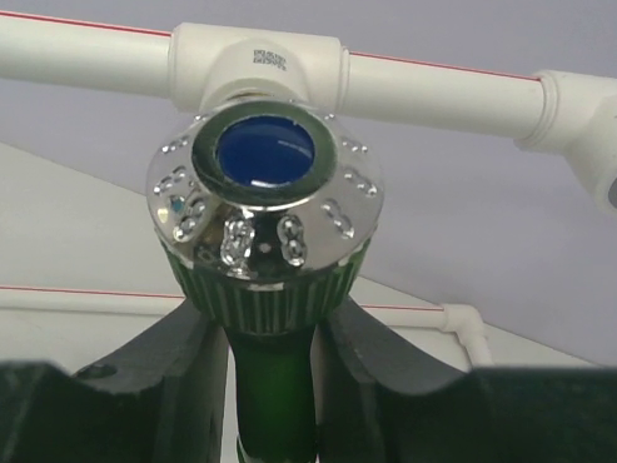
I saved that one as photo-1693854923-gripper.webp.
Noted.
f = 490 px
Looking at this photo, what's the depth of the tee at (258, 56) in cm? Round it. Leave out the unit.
17
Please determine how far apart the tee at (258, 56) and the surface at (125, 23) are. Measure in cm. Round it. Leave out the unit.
47
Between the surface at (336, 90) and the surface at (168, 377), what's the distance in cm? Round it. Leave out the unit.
15
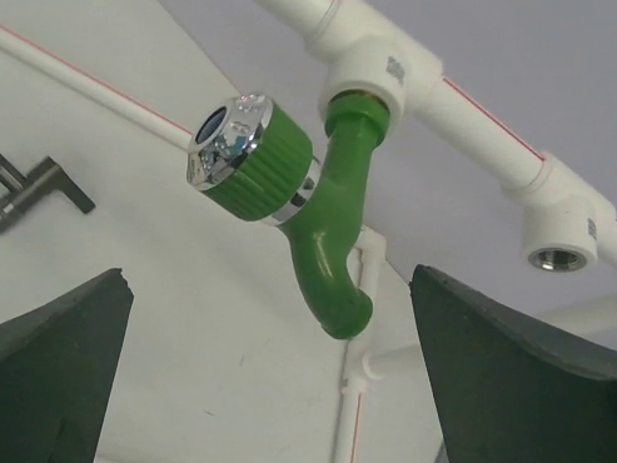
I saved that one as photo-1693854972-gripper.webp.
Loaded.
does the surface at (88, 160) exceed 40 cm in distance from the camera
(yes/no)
yes
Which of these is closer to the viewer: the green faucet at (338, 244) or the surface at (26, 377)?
surface at (26, 377)
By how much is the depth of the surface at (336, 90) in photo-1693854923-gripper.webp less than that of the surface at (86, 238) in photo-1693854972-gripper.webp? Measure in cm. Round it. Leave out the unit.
32
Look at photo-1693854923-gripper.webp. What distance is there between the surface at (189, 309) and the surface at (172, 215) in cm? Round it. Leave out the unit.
3
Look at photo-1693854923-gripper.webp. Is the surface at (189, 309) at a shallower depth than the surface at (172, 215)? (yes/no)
no
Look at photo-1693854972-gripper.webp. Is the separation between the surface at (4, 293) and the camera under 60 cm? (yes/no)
yes
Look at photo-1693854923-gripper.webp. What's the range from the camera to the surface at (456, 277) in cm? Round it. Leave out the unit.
62
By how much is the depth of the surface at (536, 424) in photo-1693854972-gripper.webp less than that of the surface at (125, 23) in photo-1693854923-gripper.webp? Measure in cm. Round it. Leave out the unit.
47
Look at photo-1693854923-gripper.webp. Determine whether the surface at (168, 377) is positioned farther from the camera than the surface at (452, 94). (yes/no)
no
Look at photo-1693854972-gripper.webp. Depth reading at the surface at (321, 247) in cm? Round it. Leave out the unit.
19
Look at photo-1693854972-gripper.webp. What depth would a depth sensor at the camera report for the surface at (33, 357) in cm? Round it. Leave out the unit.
9
